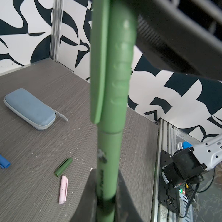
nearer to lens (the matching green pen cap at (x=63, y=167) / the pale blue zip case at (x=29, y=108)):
The matching green pen cap
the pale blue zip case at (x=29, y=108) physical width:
7.9 cm
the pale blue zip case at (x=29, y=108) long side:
17.9 cm
